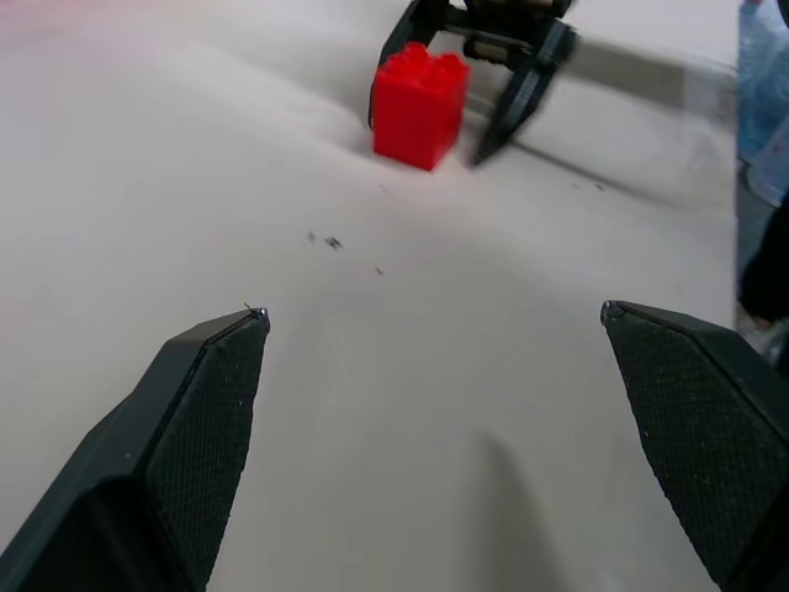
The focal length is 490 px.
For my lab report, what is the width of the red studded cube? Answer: 4 cm
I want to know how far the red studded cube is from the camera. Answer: 20 cm
